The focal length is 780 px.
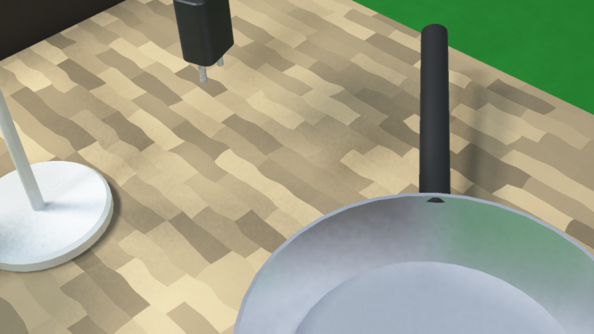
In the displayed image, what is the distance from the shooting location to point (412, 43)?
2.435ft

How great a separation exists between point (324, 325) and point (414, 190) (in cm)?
14.5

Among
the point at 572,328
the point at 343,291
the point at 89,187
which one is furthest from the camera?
the point at 89,187

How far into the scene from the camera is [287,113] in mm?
674

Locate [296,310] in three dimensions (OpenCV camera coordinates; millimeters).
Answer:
(0, 94, 507)

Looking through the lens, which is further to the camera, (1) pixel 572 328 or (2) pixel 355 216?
(2) pixel 355 216

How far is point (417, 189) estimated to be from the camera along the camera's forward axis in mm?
599

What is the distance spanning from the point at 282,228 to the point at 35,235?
7.07 inches

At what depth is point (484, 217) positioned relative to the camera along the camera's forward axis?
1.722ft

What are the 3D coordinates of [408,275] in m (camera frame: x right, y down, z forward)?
(0.077, 0.074, 0.533)

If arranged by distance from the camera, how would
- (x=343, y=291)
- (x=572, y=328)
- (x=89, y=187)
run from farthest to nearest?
(x=89, y=187)
(x=343, y=291)
(x=572, y=328)

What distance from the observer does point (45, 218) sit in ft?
1.889

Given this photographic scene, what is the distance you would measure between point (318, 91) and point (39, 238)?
10.74 inches

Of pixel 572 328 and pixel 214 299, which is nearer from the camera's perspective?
pixel 572 328

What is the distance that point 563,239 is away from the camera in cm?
49.8

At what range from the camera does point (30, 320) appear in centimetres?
52.6

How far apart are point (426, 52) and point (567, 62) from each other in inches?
54.38

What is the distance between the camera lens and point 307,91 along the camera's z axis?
69.5cm

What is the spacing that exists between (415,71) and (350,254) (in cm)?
24.2

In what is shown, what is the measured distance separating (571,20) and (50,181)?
1.705 metres

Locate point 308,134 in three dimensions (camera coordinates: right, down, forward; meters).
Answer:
(0.010, -0.027, 0.652)

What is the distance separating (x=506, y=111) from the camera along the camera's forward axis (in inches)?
26.08
